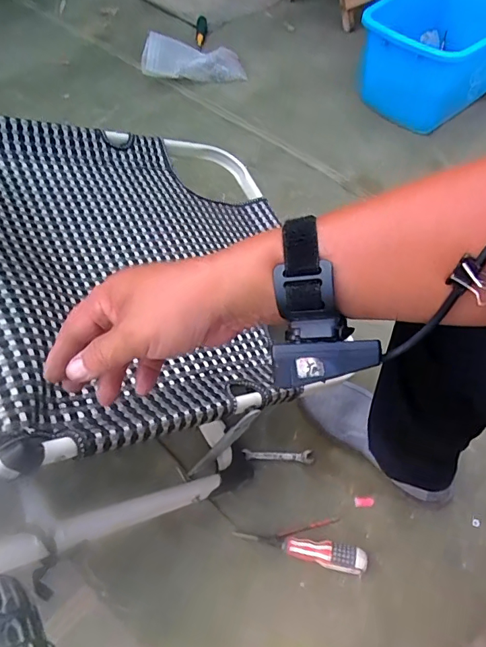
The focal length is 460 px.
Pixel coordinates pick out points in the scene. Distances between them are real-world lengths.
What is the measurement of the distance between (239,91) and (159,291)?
106.4 centimetres

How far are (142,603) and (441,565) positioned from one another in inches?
16.59

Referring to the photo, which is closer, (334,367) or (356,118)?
(334,367)

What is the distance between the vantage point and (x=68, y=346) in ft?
1.05

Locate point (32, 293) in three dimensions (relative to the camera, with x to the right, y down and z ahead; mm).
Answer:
(-232, -33, 502)

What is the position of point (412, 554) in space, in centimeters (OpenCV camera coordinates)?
(24.3, 33.2, 65.5)

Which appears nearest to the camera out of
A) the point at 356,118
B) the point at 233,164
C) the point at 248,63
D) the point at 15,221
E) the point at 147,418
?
the point at 147,418

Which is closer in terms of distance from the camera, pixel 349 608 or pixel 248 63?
pixel 349 608

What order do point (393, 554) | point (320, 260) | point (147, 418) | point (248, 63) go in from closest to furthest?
point (320, 260) → point (147, 418) → point (393, 554) → point (248, 63)

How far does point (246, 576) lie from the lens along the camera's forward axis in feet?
2.13

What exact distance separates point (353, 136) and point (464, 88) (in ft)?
0.90

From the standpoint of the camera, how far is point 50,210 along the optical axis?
61.6 cm

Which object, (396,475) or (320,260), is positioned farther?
(396,475)

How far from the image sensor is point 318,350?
29.0 centimetres

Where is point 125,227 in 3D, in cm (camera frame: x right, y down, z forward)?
(-17.0, -13.9, 65.9)

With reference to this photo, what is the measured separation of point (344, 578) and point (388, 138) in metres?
0.95

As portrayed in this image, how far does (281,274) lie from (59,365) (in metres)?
0.17

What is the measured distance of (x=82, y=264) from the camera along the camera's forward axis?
0.59 metres

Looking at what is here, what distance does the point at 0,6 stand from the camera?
1476 millimetres

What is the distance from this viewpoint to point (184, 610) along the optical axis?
0.62 meters

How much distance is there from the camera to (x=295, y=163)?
107.0 cm

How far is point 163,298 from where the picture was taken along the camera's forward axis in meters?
0.28

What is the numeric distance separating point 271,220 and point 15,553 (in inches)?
24.42
